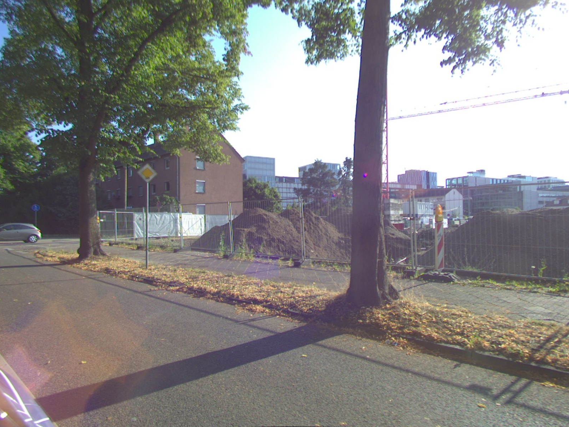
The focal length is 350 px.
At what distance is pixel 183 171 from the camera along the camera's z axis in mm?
40895

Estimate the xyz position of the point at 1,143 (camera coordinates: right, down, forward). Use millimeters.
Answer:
(-30167, -7247, 38720)

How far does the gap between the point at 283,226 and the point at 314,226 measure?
2.25m

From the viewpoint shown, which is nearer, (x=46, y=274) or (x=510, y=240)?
(x=46, y=274)

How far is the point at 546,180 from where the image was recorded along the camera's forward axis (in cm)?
647

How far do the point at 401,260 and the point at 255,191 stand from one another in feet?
174

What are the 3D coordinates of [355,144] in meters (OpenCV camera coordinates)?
(1.09, -1.03, 5.41)

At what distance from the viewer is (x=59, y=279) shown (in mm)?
9464

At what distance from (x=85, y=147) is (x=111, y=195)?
43496mm

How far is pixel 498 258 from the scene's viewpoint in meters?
13.7

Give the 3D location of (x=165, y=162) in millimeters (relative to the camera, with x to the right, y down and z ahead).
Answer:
(-14325, -6028, 43130)

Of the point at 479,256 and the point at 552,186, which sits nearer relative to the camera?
the point at 552,186

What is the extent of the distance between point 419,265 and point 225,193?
32066 mm

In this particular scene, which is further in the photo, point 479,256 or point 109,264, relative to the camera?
point 479,256

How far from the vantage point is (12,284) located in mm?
8490

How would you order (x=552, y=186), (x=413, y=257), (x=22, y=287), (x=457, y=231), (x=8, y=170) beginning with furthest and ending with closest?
1. (x=457, y=231)
2. (x=8, y=170)
3. (x=413, y=257)
4. (x=22, y=287)
5. (x=552, y=186)

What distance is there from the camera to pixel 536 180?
6563mm

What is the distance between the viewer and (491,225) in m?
15.2

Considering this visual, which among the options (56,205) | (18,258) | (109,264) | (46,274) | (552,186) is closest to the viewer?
(552,186)

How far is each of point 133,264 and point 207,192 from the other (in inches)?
1266

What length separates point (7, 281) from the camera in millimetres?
8902

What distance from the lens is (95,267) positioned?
451 inches

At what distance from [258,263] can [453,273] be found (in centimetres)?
570
